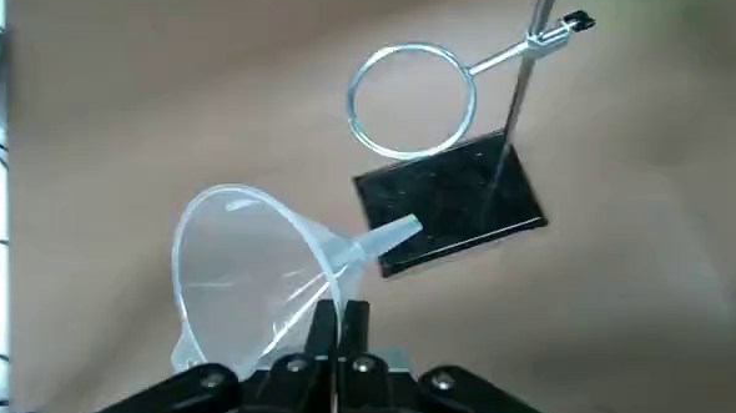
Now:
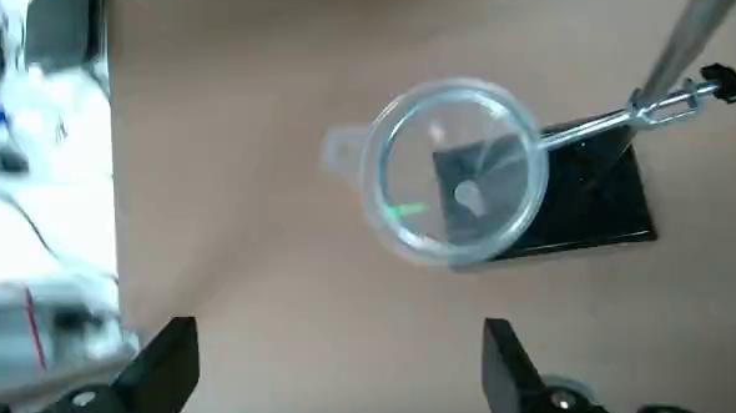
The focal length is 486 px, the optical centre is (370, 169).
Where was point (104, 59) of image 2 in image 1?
[1, 126]
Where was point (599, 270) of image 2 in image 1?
[507, 257]
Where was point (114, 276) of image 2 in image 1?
[3, 354]
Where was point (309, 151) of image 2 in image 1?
hidden
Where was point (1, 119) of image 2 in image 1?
out of view
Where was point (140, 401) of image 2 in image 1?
on the gripper
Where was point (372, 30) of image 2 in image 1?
[287, 80]
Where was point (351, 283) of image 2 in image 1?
hidden
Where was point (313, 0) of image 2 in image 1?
[230, 59]
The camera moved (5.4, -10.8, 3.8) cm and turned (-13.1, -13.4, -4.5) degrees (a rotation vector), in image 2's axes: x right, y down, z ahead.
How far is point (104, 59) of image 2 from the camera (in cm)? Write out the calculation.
Match in image 1: (1, 126)
Lens distortion: small
Without the rotation = (1, 126) rotated by (13.1, 13.4, 4.5) degrees = (151, 0)
Parallax in y = 0 - 59 = -59 px
Pixels from centre = 0 - 169 = -169 px
Depth = (focal length · move down - pixels from centre · move ahead) / parallax = (486 · (-10.8) - (-169) · 3.8) / (-59) = (-5248.8 - (-642.2)) / (-59) = -4606.6 / (-59) = 78.1 cm
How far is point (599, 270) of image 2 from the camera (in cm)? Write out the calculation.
Match in image 1: (507, 257)
Lens distortion: small
Without the rotation = (507, 257) rotated by (13.1, 13.4, 4.5) degrees = (633, 164)
Parallax in y = 164 - 270 = -106 px
Pixels from centre = 164 - 169 = -5 px
Depth = (focal length · move down - pixels from centre · move ahead) / parallax = (486 · (-10.8) - (-5) · 3.8) / (-106) = (-5248.8 - (-19)) / (-106) = -5229.8 / (-106) = 49.3 cm
